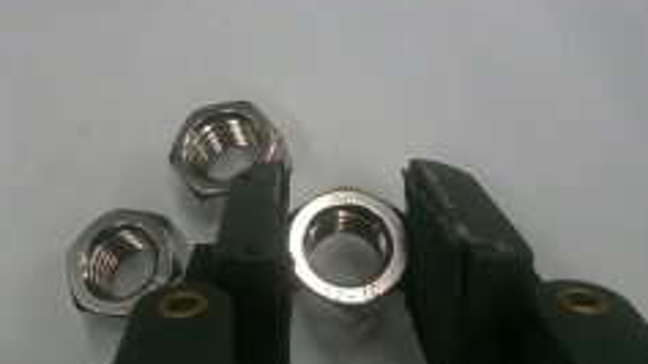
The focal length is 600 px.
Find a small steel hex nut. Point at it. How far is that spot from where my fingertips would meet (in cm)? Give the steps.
Where the fingertips would meet: pixel (352, 264), depth ~ 11.2 cm
Small steel hex nut: pixel (228, 127), depth ~ 11.9 cm
Ahead = object depth - fingertip depth = 11.9 - 11.2 = 0.7 cm
Right of the fingertips ~ -2.4 cm
Down from the fingertips ~ -2.7 cm
Straight-line distance = sqrt(ahead**2 + right**2 + down**2) = sqrt(0.7**2 + (-2.4)**2 + (-2.7)**2) = 3.7 cm
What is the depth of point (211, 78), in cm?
13.7
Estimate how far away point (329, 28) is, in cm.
13.8
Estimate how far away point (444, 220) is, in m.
0.082
